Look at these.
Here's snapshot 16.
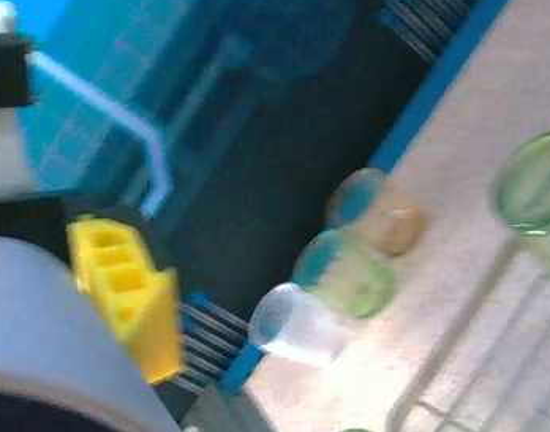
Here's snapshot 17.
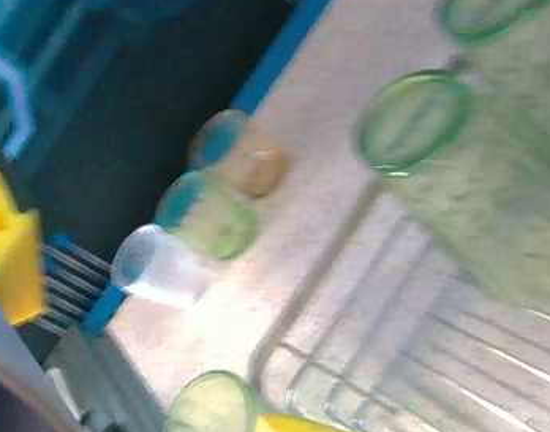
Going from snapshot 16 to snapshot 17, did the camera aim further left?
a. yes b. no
b
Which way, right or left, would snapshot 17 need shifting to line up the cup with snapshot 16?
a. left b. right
b
